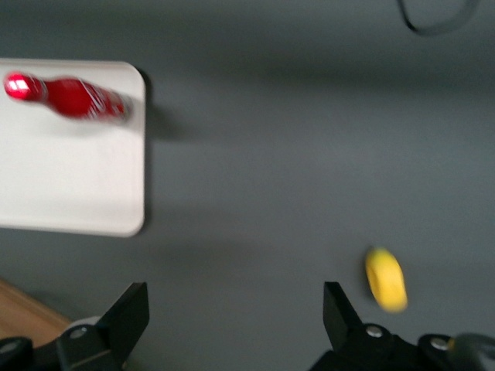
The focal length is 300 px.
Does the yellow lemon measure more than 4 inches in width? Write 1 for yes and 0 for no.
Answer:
0
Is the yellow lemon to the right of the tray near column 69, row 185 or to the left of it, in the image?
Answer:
Right.
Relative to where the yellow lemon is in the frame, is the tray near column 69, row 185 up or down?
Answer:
Up.
